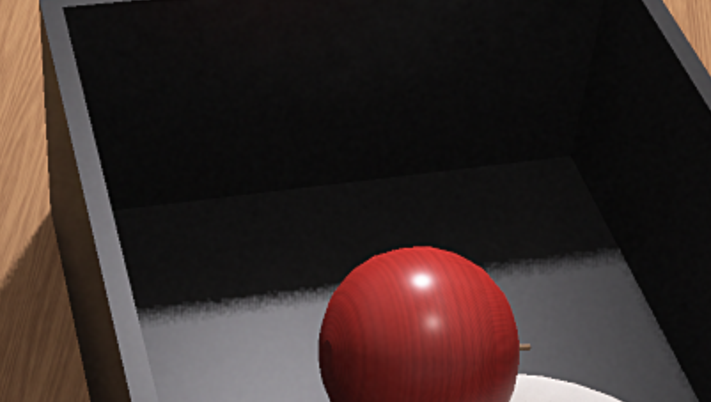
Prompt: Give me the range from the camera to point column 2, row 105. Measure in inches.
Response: The z-distance from the camera to point column 2, row 105 is 34.8 inches.

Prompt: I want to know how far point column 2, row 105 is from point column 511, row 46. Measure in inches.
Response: A string stretched from point column 2, row 105 to point column 511, row 46 would measure 9.9 inches.

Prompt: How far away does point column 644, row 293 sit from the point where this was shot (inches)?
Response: Point column 644, row 293 sits 32.0 inches from the camera.

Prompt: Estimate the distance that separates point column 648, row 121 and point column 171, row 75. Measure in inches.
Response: Taking depth into account, point column 648, row 121 and point column 171, row 75 are 8.1 inches apart.

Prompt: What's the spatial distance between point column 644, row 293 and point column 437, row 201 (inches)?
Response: The direct distance between point column 644, row 293 and point column 437, row 201 works out to 4.2 inches.

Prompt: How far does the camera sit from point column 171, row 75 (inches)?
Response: Point column 171, row 75 appears at a camera distance of 30.9 inches.

